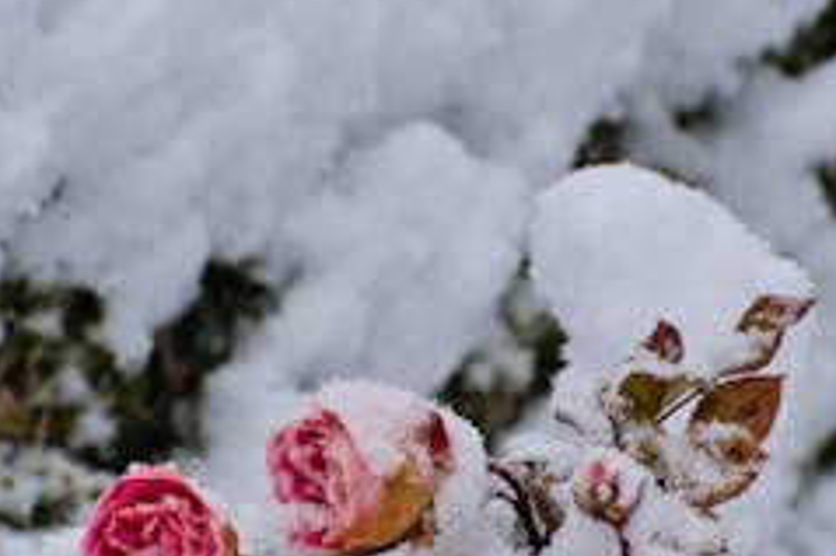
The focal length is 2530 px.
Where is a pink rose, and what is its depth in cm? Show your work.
Position in the image: (358, 466)
Endpoints: (288, 515), (438, 410)
Span in pixels = √((438 − 288)² + (515 − 410)²) = 183 px
Actual span ≈ 6.2 cm
Distance = focal length × actual span ÷ span in pixels = 2530 × 6.2 ÷ 183 = 85.7 cm
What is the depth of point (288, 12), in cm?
123.6
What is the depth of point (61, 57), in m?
1.171
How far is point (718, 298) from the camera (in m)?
0.962
